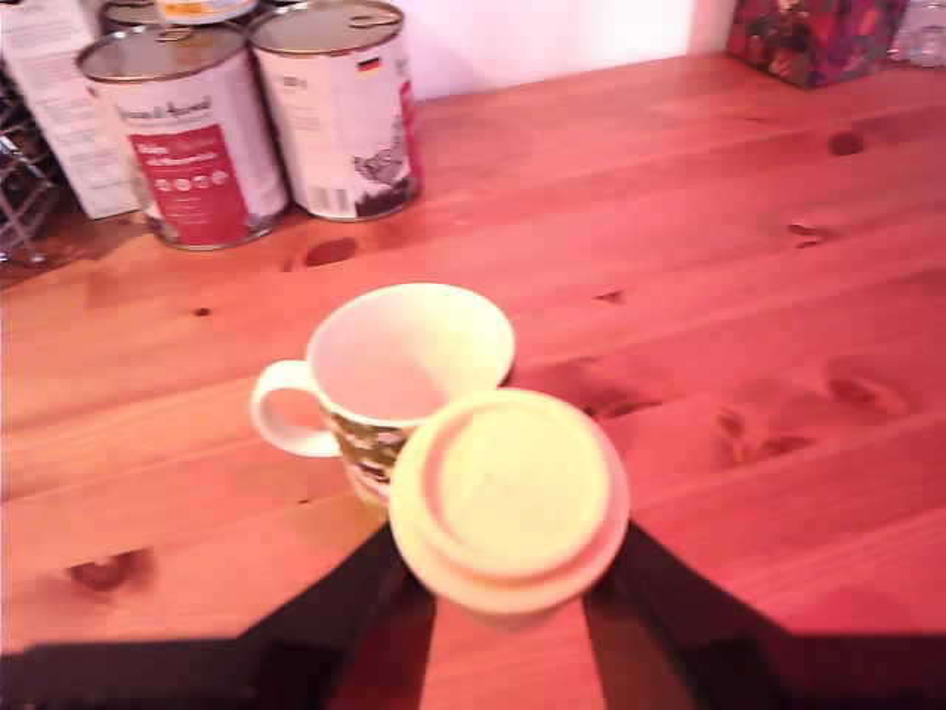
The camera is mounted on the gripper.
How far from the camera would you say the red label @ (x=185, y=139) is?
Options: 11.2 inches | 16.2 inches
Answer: 16.2 inches
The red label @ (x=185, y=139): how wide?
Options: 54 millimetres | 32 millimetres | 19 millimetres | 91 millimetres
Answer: 54 millimetres
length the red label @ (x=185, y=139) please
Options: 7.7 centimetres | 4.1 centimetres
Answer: 7.7 centimetres
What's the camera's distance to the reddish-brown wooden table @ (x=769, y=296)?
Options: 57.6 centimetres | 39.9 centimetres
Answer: 39.9 centimetres
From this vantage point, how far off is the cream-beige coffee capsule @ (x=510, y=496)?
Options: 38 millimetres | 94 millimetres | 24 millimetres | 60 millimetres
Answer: 94 millimetres
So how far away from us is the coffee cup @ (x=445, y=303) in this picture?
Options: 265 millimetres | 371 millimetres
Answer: 265 millimetres
